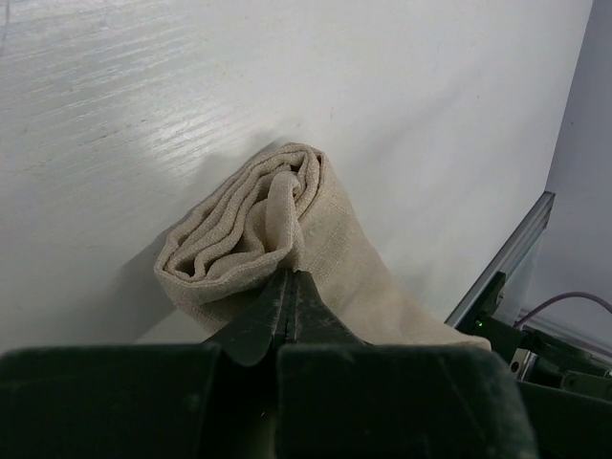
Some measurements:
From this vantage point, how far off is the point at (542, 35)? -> It's about 33.6 cm away.
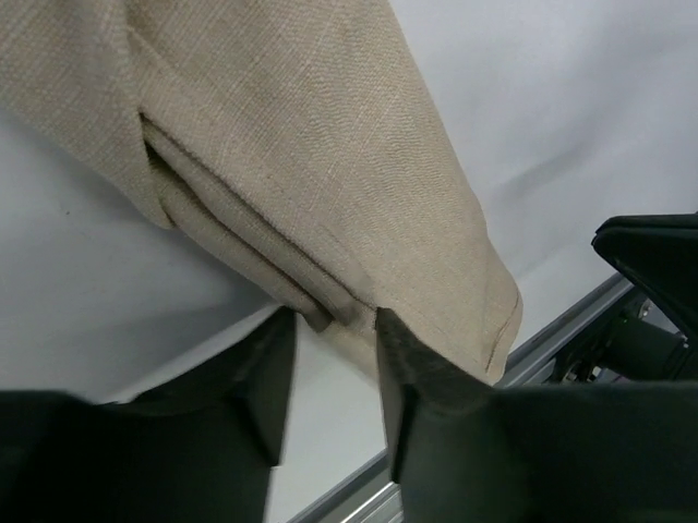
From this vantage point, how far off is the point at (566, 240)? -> It's about 30.8 cm away.
